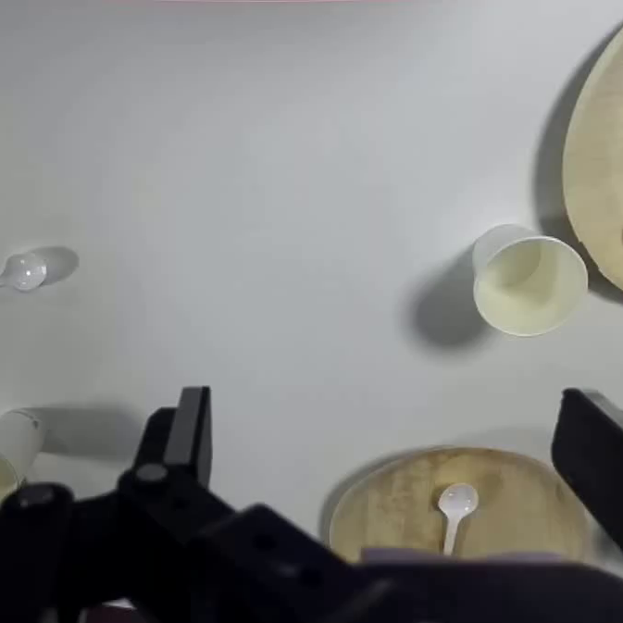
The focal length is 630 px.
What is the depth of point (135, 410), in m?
0.67
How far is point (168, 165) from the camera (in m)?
0.56
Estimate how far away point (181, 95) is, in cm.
53.3
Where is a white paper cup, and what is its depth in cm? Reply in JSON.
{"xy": [529, 269], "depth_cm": 54.4}
